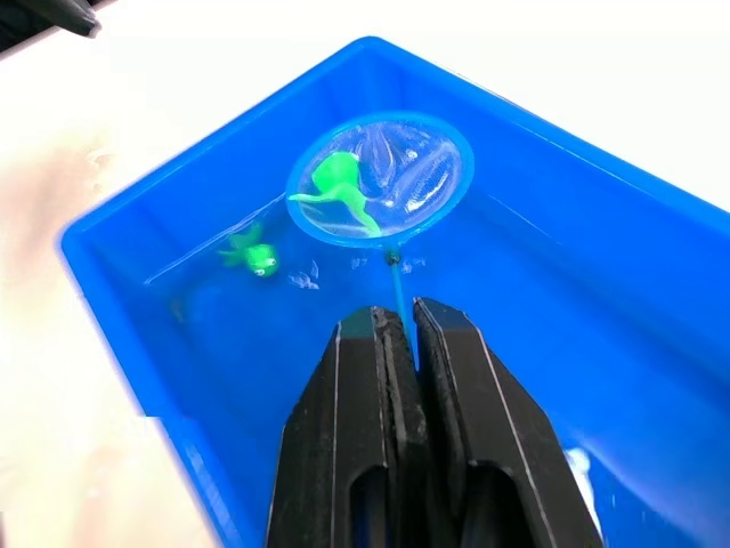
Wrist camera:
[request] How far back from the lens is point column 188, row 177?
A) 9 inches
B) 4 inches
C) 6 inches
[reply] A
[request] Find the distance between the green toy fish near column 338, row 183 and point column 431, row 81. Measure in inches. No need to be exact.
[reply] 3 inches.
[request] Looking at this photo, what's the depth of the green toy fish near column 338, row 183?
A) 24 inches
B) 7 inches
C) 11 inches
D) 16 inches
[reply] B
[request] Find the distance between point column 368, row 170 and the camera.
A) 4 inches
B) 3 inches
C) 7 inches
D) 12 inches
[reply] C
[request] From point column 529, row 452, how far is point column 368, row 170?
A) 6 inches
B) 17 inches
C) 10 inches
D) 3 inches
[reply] A
